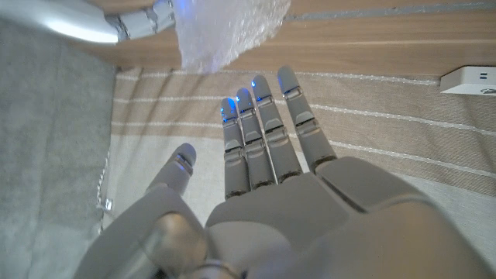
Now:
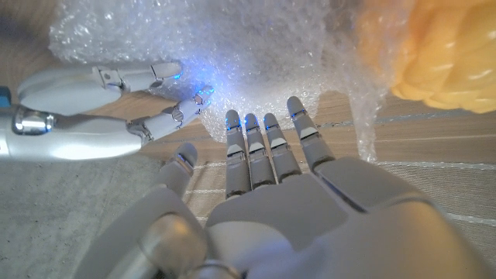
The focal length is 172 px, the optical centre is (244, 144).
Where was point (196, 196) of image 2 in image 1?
[162, 104]
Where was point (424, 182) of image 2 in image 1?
[347, 89]
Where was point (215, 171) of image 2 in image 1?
[182, 80]
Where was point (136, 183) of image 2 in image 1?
[89, 87]
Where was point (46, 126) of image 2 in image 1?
out of view
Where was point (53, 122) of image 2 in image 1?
out of view
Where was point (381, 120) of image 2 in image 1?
[329, 15]
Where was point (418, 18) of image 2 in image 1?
out of view
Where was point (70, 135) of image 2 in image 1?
out of view
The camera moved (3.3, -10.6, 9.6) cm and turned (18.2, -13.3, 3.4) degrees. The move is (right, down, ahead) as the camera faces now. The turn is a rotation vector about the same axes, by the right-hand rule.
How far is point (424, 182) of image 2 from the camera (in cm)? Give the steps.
In image 1: (347, 89)
Lens distortion: small, but non-square pixels can throw off triangulation
Depth: about 43.5 cm
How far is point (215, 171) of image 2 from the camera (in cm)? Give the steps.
In image 1: (182, 80)
Lens distortion: small, but non-square pixels can throw off triangulation
Depth: about 78.9 cm
